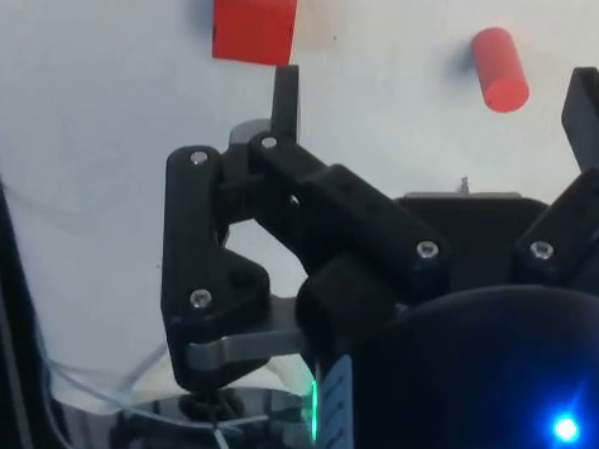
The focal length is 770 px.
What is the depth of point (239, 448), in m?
0.84
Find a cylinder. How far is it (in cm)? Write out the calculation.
Location: (499, 68)
Edge pixels: (478, 77), (521, 63)
Apparent span = √((521 - 478)² + (77 - 63)²) = 45 px
Real span ≈ 2.9 cm
Distance = focal length · real span / apparent span = 770 · 2.9 / 45 = 49.6 cm
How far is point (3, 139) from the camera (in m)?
0.60
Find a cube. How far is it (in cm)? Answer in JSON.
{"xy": [257, 8], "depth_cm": 46.5}
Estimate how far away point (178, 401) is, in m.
0.83
